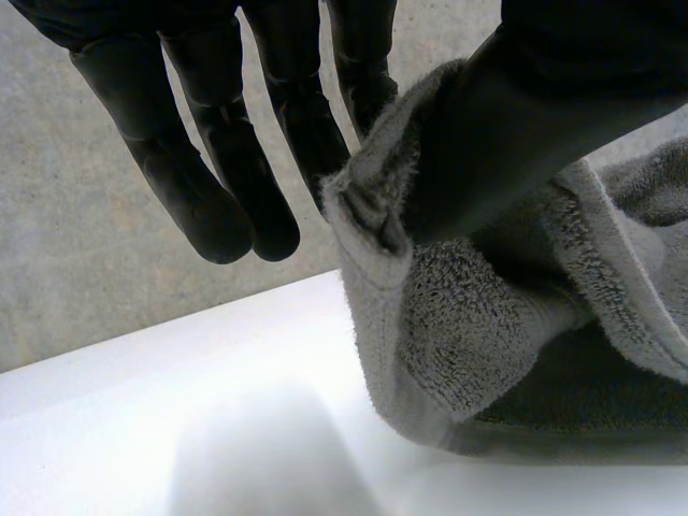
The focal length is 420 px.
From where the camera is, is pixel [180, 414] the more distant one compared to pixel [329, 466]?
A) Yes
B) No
A

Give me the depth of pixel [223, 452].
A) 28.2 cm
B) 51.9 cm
A

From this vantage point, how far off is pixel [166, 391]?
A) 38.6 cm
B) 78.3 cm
A

